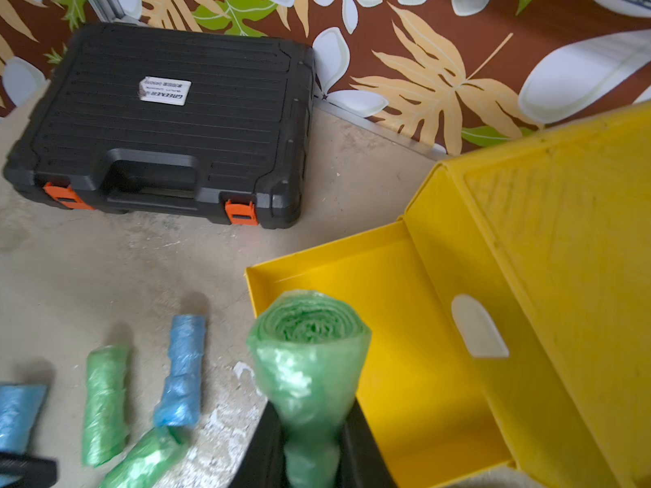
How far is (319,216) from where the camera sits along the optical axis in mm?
406

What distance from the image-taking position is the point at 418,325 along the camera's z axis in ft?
0.942

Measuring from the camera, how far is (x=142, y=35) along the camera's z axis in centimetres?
39.0

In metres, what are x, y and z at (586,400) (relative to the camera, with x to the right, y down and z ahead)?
(0.125, 0.070, 0.140)

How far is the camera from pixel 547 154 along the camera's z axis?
188mm

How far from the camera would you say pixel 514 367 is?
162 mm

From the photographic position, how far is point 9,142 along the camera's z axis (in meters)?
0.399

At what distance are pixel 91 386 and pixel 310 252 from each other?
10.77 inches

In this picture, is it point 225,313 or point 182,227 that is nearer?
point 225,313

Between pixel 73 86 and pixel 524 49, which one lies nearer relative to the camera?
pixel 524 49

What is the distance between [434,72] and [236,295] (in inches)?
15.42

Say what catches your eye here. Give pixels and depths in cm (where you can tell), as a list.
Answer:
- open yellow drawer (407, 337): 28.4 cm
- green roll (307, 350)

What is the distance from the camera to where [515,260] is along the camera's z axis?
16.3cm

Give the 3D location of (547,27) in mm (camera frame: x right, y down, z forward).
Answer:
(232, -213, 303)

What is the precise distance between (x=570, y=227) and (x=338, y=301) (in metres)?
0.160

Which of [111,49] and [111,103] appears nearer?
[111,103]

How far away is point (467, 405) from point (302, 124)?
0.352m

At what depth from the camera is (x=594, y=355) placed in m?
0.148
